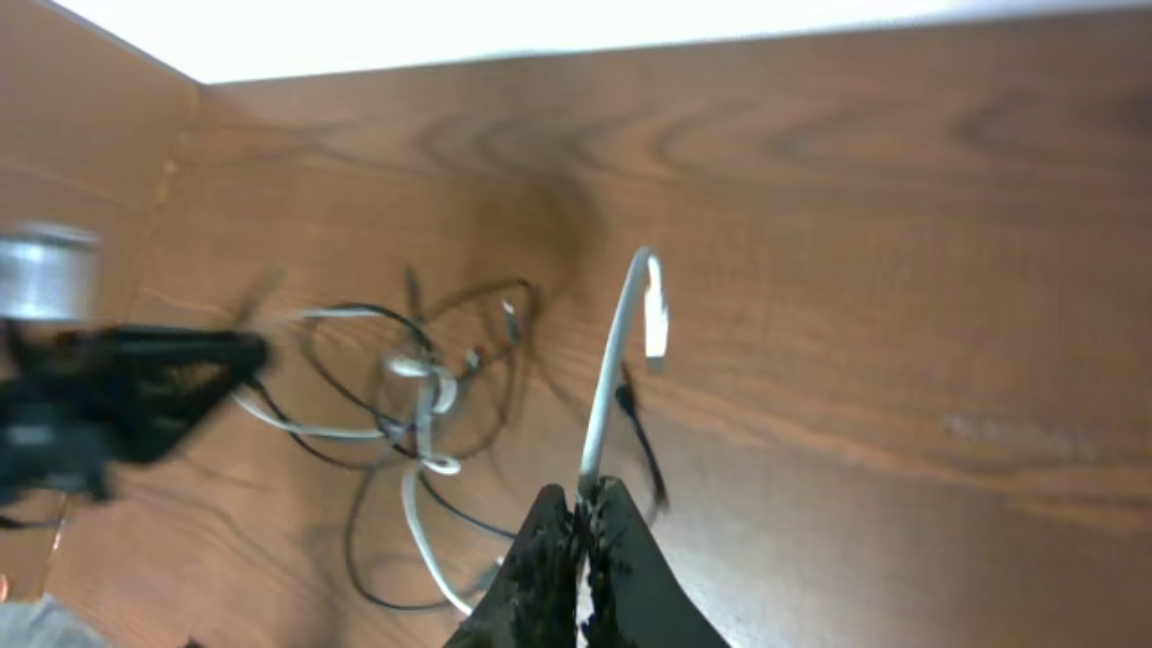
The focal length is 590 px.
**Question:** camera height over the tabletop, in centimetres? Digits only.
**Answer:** 47.8

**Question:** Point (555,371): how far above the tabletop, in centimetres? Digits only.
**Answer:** 0.0

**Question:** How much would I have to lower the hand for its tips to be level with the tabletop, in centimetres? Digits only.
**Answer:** 38.8

